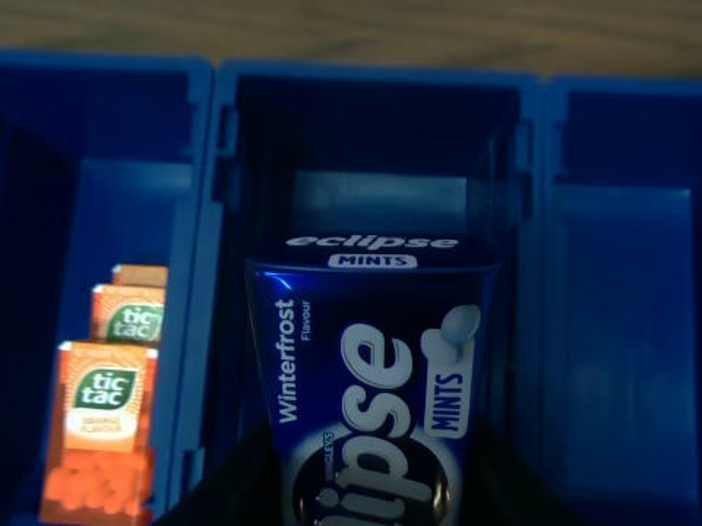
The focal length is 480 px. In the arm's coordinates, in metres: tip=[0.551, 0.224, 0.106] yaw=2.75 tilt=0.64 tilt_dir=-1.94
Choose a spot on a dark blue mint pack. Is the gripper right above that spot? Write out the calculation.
Dark blue mint pack: at (370, 301)
Spot straight below the gripper: (383, 414)
Offset right in the picture ~ -0.001 m
Offset up in the picture ~ 0.021 m
Picture right, in the arm's axes = (cos(yaw), sin(yaw)) = (cos(2.75), sin(2.75)) = (-0.924, 0.382)
Picture up, in the arm's axes = (-sin(yaw), cos(yaw)) = (-0.382, -0.924)
Move = offset right * picture right + offset up * picture up = -0.001 * (-0.924, 0.382) + 0.021 * (-0.382, -0.924) = (-0.007, -0.020) m
Goal = tip + move = (0.551, 0.224) + (-0.007, -0.020) = (0.544, 0.204) m
Length of the move = sqrt((-0.007)**2 + (-0.020)**2) = 0.021 m
Lined up (within 0.02 m)? 0.021 >= 0.02, so no
